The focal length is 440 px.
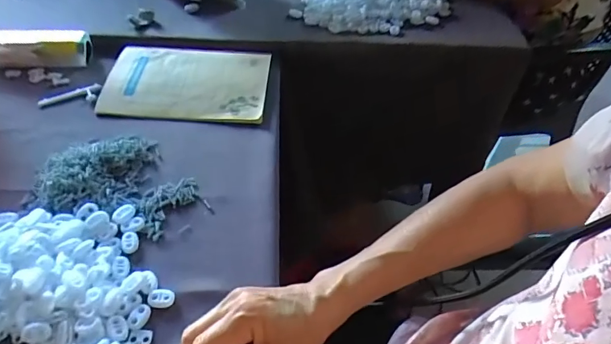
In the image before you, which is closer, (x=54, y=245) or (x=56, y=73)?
(x=54, y=245)

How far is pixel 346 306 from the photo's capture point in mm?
352

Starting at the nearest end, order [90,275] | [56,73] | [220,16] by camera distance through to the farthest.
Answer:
[90,275]
[56,73]
[220,16]

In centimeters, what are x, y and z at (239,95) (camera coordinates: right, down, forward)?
(-8.7, -9.9, 57.3)

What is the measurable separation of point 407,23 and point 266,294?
1.776 feet

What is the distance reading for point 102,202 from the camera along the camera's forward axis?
441 millimetres

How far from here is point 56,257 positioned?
1.277 ft

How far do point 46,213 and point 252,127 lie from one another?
24.3 centimetres

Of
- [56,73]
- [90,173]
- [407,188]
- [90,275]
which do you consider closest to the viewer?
[90,275]

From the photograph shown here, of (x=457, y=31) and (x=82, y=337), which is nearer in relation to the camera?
(x=82, y=337)

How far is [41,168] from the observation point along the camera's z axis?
1.560 ft

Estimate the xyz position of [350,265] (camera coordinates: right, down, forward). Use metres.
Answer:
(0.039, 0.080, 0.372)

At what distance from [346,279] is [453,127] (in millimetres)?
541

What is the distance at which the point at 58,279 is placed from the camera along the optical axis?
36.7 centimetres

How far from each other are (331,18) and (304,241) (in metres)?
0.512

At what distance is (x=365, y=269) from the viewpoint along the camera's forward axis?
0.360 metres

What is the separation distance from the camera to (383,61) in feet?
2.196

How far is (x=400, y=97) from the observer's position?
0.717 m

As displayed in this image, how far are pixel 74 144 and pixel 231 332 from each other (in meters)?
0.336

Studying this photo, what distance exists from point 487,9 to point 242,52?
1.347 ft

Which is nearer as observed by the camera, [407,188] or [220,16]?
[220,16]

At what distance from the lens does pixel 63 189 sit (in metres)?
0.438

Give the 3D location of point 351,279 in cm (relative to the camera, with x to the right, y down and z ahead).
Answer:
(3.8, 8.8, 35.4)
